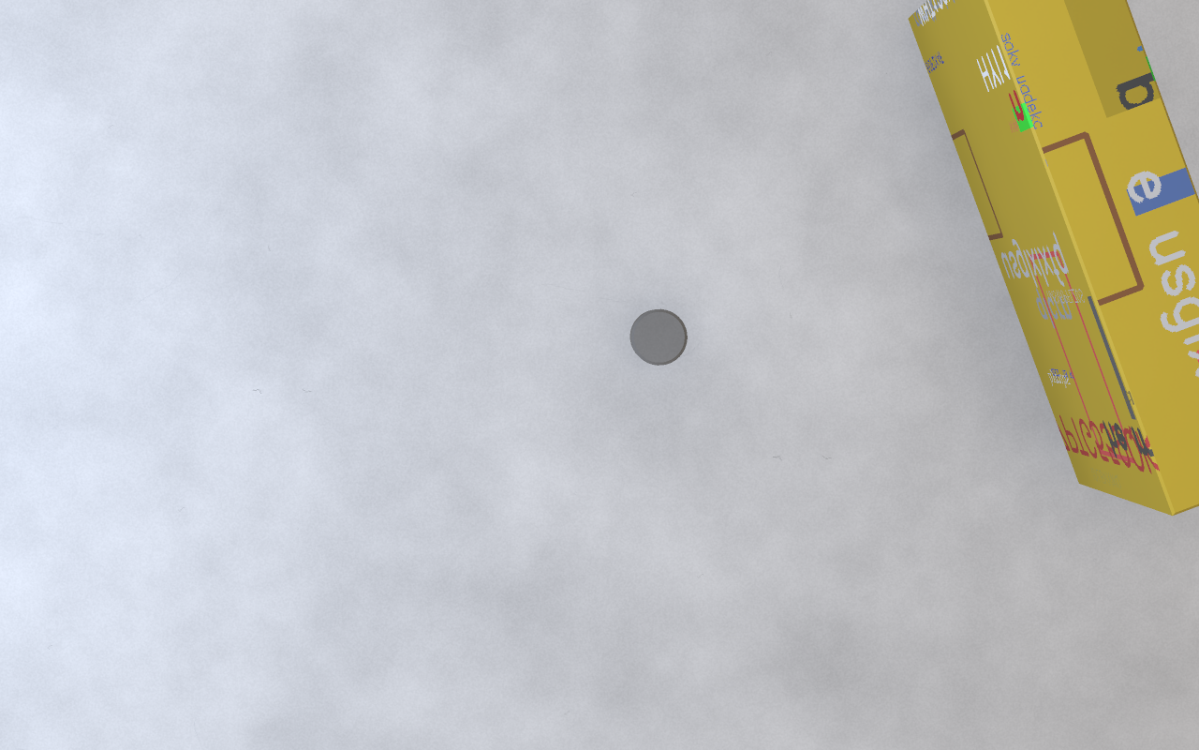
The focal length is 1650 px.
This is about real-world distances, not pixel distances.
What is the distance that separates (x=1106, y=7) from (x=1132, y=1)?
0.108m

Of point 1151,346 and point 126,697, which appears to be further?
point 126,697

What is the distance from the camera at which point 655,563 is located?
59.0 cm

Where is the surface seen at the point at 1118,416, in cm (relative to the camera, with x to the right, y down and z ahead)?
(16.0, 1.3, 50.8)

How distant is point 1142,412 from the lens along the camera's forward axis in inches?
19.26

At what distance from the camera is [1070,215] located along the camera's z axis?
48.7 cm

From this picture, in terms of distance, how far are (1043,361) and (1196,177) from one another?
0.088 m

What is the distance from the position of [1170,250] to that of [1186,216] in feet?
0.037

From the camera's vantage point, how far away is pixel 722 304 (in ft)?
1.924

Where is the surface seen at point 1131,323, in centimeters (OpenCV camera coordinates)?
(15.8, -1.5, 48.8)

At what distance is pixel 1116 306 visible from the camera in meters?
0.488

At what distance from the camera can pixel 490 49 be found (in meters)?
0.583

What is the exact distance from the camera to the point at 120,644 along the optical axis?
591mm

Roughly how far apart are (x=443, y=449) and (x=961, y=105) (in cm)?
21.6

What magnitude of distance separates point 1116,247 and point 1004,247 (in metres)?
0.082

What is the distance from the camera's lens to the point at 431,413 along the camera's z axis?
0.588m

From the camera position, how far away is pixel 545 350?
1.926ft

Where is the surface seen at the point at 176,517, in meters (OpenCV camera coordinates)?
(-0.151, 0.051, 0.589)

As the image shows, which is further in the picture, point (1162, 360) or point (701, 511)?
point (701, 511)

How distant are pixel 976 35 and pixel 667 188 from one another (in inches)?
4.99
